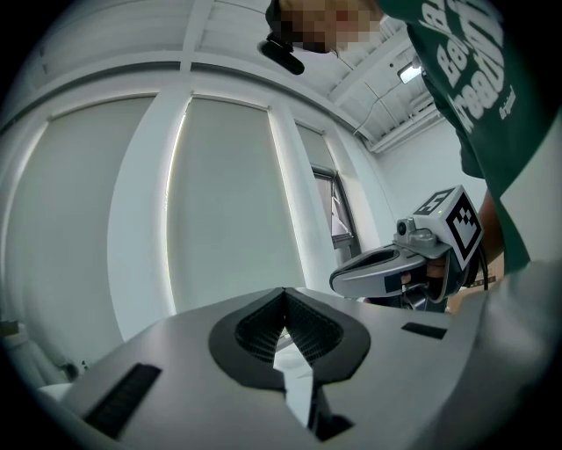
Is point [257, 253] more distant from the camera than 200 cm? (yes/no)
no
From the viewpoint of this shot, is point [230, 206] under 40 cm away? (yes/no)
no
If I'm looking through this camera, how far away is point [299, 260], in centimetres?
roughly 84.2 cm
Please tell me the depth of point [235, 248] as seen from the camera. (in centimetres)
roughly 68.1 cm
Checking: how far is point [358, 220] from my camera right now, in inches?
roughly 51.8 in
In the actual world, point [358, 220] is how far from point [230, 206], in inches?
roughly 49.9 in
